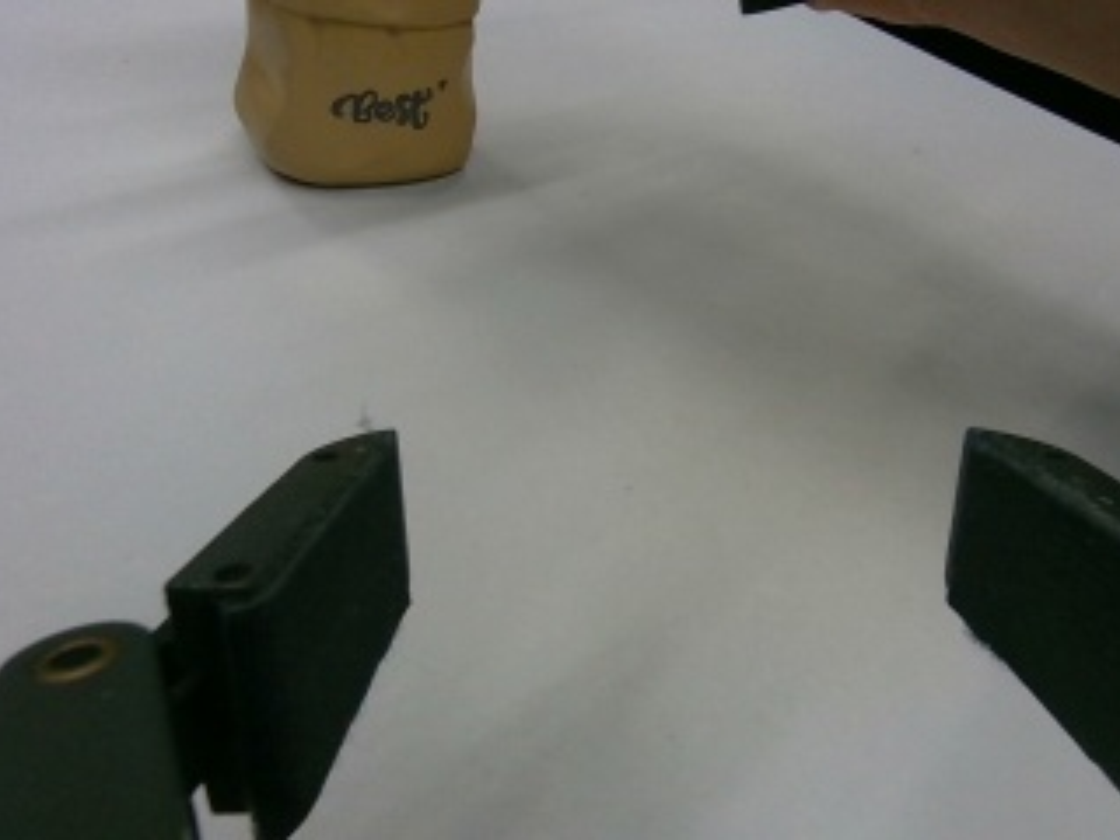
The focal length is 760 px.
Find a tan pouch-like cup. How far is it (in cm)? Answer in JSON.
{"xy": [355, 96], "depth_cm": 24.7}
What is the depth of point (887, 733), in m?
0.168
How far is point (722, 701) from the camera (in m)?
0.166
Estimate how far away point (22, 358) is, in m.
0.193
